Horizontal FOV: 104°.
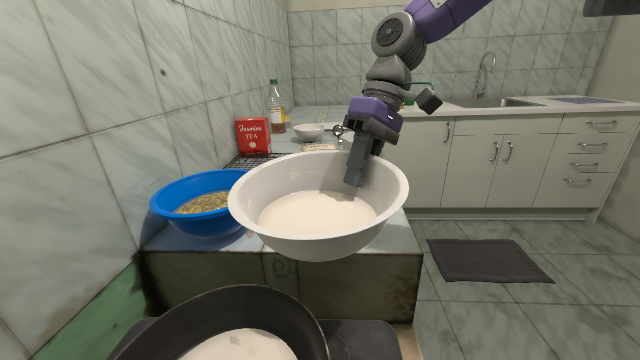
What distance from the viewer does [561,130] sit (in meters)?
1.709

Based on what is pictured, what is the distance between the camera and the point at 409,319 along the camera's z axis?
540 mm

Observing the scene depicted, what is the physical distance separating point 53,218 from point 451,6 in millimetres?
624

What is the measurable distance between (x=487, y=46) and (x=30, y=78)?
2.606 metres

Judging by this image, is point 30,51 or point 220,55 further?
point 220,55

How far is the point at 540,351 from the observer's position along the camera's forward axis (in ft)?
3.735

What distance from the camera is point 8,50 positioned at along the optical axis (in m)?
0.313

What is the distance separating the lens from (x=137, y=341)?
286mm

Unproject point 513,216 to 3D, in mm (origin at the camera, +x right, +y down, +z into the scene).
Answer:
(1587, 299, 2070)

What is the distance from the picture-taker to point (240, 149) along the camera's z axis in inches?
39.80

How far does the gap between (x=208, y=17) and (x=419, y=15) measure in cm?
72.3

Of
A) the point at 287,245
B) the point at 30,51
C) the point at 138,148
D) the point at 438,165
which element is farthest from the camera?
the point at 438,165

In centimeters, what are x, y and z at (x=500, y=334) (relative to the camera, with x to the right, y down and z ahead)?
(87.0, 74.4, 121.6)

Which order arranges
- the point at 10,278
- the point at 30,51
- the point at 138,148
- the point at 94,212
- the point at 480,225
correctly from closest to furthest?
the point at 10,278 → the point at 30,51 → the point at 94,212 → the point at 138,148 → the point at 480,225

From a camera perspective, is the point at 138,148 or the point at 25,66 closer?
the point at 25,66

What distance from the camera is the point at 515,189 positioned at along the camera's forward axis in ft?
6.247

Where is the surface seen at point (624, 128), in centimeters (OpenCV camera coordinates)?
(202.4, -34.2, 167.8)

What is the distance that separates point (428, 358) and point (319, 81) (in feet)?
6.744

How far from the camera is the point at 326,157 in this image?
1.454 ft

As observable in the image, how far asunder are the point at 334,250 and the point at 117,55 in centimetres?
53.4

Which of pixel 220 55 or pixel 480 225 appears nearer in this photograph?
pixel 220 55

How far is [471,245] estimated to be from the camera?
180.1 cm

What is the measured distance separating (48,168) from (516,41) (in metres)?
2.775
